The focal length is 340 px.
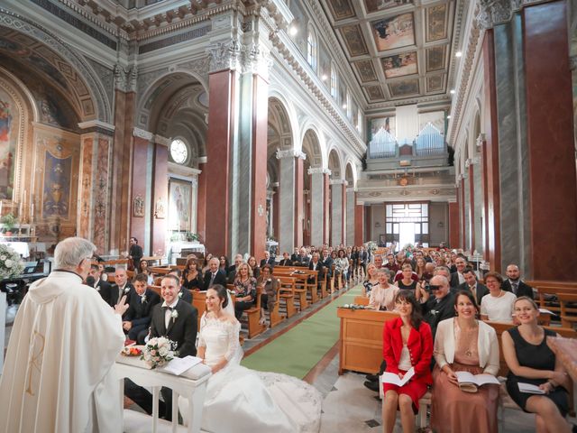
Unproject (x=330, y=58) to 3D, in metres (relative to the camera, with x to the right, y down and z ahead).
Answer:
(2.19, -8.26, 17.88)

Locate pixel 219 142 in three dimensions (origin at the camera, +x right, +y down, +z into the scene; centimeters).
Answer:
(-195, -211, 970)

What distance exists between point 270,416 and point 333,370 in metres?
1.87

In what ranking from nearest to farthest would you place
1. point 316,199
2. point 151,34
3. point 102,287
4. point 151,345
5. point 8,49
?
point 151,345 < point 102,287 < point 8,49 < point 151,34 < point 316,199

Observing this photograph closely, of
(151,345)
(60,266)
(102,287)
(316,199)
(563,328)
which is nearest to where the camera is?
(60,266)

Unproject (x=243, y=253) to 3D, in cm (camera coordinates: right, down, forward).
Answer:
(-128, 105, 983)

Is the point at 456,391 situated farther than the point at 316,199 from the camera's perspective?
No

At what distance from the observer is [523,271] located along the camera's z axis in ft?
25.1

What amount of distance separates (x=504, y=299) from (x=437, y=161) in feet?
75.1

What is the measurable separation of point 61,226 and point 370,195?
19.6 metres

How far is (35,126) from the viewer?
10719 millimetres

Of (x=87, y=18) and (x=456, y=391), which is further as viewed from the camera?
(x=87, y=18)

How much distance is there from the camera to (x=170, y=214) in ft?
52.1

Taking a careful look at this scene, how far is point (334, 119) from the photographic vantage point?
18594mm

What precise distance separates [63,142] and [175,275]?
1061 centimetres

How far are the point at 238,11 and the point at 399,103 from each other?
1907 centimetres

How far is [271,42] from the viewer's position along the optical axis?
11.1 m

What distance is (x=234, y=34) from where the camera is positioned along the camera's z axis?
32.2ft

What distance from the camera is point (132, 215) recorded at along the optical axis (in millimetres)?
11414

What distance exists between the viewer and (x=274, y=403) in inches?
117

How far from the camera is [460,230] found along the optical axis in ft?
73.5

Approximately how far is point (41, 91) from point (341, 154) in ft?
48.2
